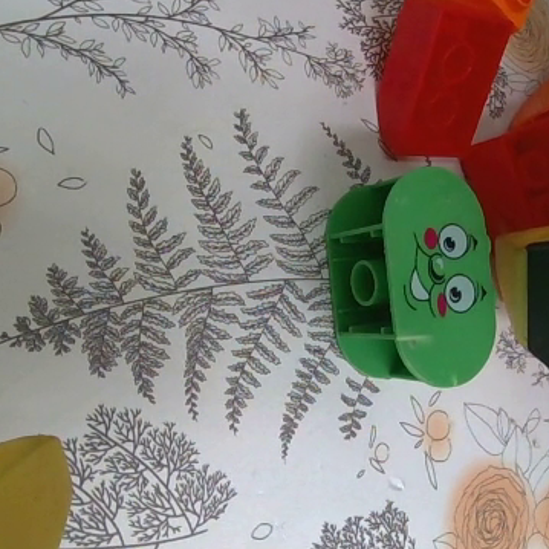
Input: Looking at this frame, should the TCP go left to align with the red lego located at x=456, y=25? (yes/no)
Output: no
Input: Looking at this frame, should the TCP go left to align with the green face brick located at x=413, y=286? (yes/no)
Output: no
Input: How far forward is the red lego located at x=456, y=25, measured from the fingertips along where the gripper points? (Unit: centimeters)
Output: roughly 12.5 cm
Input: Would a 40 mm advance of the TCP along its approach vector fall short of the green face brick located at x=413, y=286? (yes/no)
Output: yes
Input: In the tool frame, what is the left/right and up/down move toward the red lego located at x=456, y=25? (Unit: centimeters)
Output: right by 4.3 cm, up by 5.2 cm
